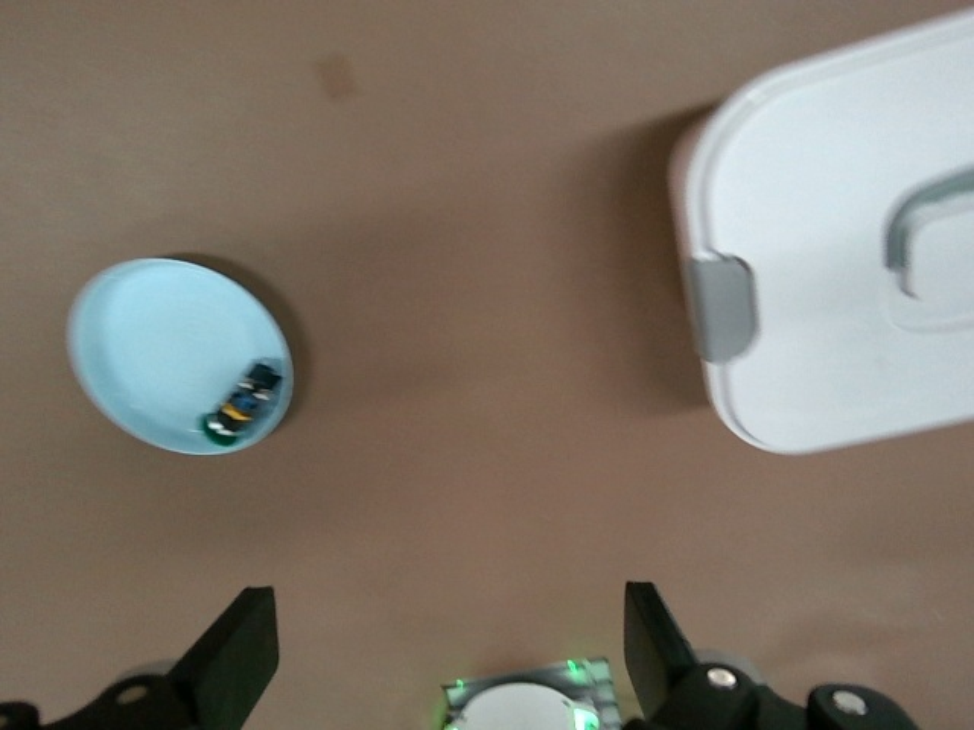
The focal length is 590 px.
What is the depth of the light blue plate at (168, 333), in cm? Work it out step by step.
True size ≈ 19.1 cm
Edges: (75, 304), (285, 409)
Apparent size = √((285 - 75)² + (409 - 304)²) = 235 px
Distance from the camera = focal length × true size / apparent size = 590 × 19.1 / 235 = 48.0 cm
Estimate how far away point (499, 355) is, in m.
0.523
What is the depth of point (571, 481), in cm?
57.5
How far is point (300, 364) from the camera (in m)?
0.527
